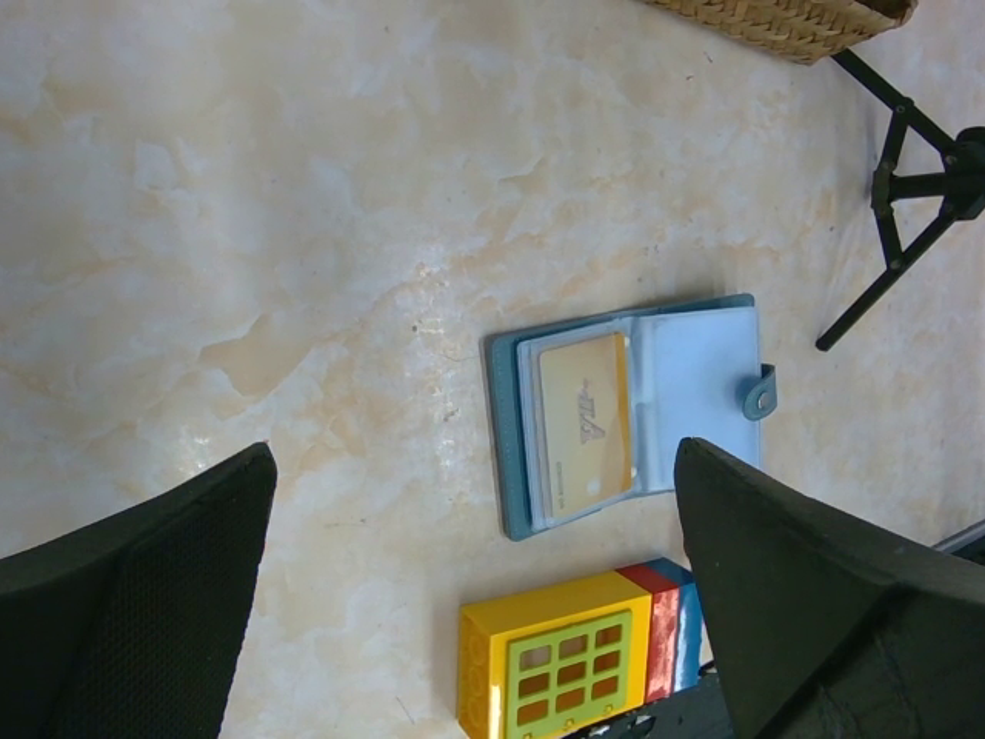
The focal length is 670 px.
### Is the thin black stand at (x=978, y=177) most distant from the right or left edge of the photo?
Left

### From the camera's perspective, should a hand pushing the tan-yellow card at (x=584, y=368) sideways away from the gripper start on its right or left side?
Left

